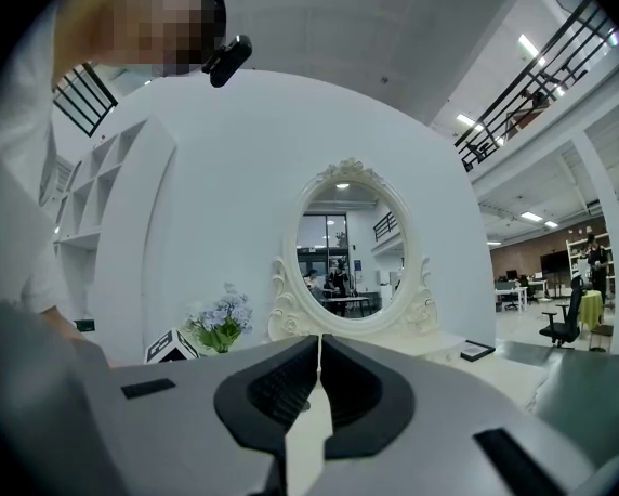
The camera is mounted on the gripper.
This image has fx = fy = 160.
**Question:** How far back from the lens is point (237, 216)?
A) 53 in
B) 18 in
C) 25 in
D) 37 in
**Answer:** C) 25 in

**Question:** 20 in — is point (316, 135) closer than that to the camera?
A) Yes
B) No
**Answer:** B) No

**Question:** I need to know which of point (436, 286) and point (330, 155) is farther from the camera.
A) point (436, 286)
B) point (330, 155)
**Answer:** B) point (330, 155)

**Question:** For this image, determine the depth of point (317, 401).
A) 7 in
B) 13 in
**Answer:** B) 13 in

